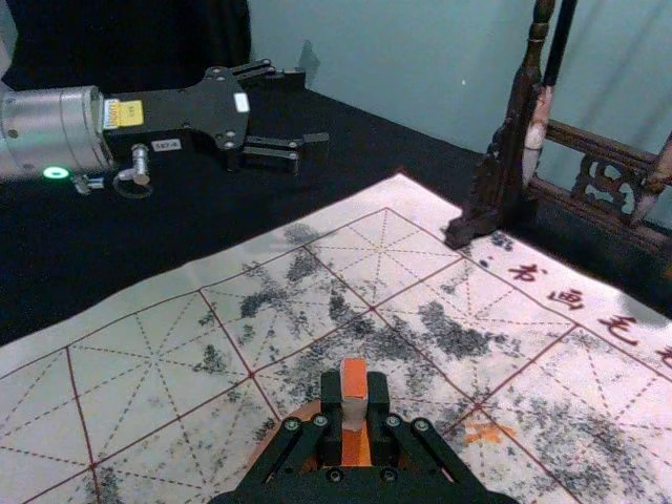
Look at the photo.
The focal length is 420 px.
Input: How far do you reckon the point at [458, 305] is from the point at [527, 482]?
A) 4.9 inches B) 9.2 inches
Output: A
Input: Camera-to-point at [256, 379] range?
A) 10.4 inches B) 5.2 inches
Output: A
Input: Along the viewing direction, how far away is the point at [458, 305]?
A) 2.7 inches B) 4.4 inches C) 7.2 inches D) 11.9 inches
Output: D
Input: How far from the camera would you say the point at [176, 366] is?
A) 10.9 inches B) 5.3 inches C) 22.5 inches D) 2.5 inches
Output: A
